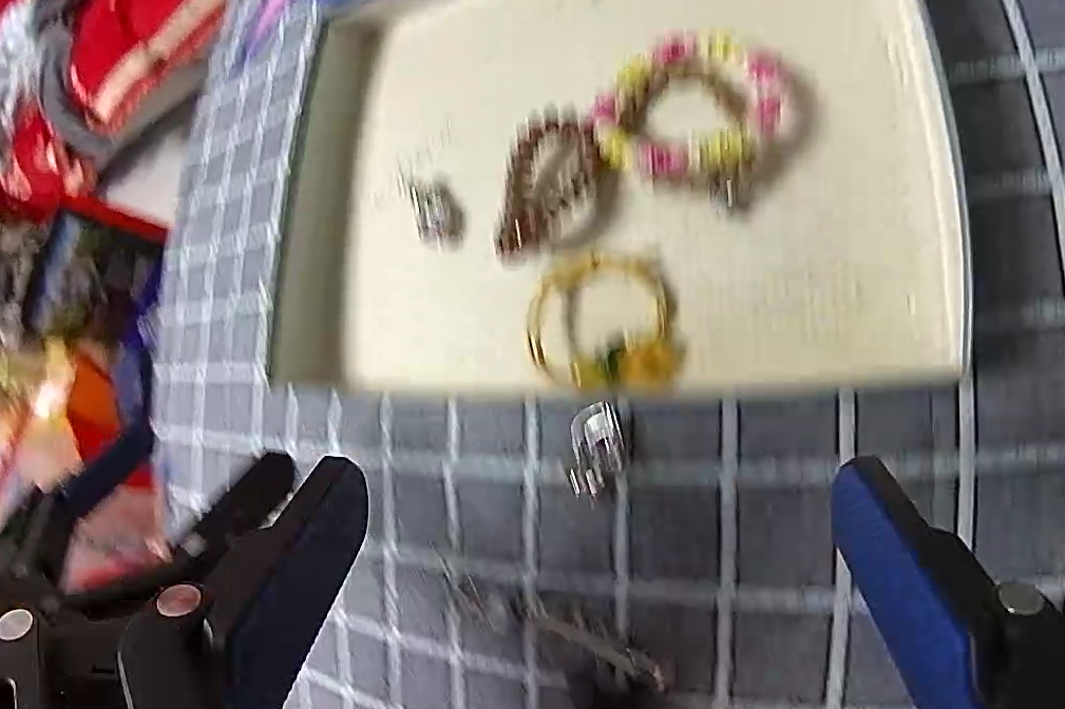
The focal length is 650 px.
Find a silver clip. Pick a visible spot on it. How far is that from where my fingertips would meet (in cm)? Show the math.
Where the fingertips would meet: pixel (602, 472), depth ≈ 12.9 cm
Silver clip: pixel (598, 464), depth ≈ 23.4 cm
Ahead = object depth - fingertip depth = 23.4 - 12.9 = 10.5 cm
Right of the fingertips ≈ 0.0 cm
Down from the fingertips ≈ 2.7 cm
Distance = √(ahead² + right² + down²) = √(10.5² + 0.0² + 2.7²) = 10.8 cm
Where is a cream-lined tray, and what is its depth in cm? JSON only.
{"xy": [838, 279], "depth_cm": 20.3}
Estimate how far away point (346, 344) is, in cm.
30.9
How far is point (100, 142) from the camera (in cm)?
141.1
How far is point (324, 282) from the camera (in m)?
0.318
